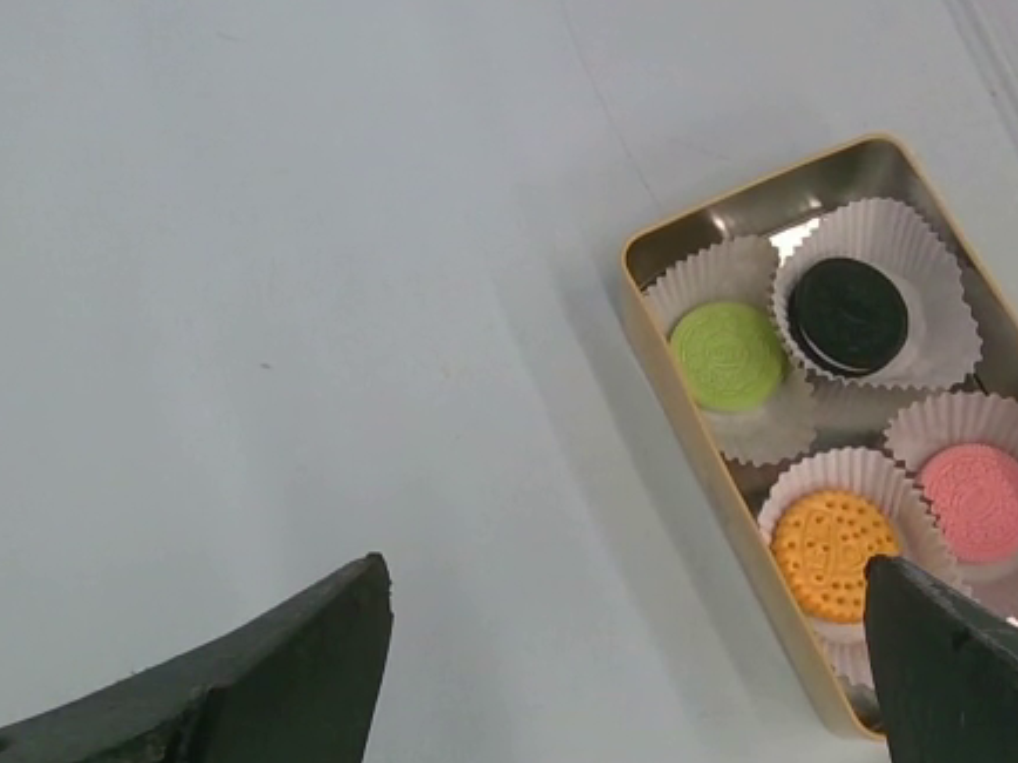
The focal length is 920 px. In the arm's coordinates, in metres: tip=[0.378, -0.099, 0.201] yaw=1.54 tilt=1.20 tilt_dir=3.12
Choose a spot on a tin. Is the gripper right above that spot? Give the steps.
Tin: at (768, 196)
Where the gripper would land: (648, 689)
Offset right in the picture ~ 0.048 m
Offset up in the picture ~ 0.176 m
Picture right, in the arm's axes = (cos(yaw), sin(yaw)) = (cos(1.54), sin(1.54)) = (0.031, 1.000)
Picture up, in the arm's axes = (-sin(yaw), cos(yaw)) = (-1.000, 0.031)
Move = offset right * picture right + offset up * picture up = 0.048 * (0.031, 1.000) + 0.176 * (-1.000, 0.031) = (-0.175, 0.053) m
Target = tip + move = (0.378, -0.099) + (-0.175, 0.053) = (0.203, -0.046) m
Length of the move = sqrt((-0.175)**2 + 0.053**2) = 0.183 m
Lined up (within 0.02 m)? 0.183 >= 0.02, so no
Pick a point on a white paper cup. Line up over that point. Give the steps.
White paper cup: at (944, 282)
Where the gripper would land: (648, 689)
Offset right in the picture ~ 0.111 m
Offset up in the picture ~ 0.141 m
Picture right, in the arm's axes = (cos(yaw), sin(yaw)) = (cos(1.54), sin(1.54)) = (0.031, 1.000)
Picture up, in the arm's axes = (-sin(yaw), cos(yaw)) = (-1.000, 0.031)
Move = offset right * picture right + offset up * picture up = 0.111 * (0.031, 1.000) + 0.141 * (-1.000, 0.031) = (-0.138, 0.115) m
Target = tip + move = (0.378, -0.099) + (-0.138, 0.115) = (0.240, 0.016) m
Length of the move = sqrt((-0.138)**2 + 0.115**2) = 0.180 m
Lined up before the move (within 0.02 m)? 0.180 >= 0.02, so no
